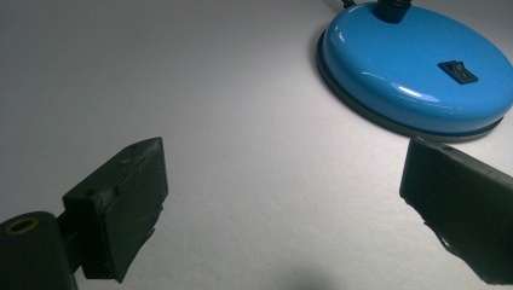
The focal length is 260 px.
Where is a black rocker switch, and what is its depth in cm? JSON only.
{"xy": [457, 71], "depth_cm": 16.9}
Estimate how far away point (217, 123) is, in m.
0.158
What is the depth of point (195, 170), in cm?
13.7
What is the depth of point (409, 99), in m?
0.157
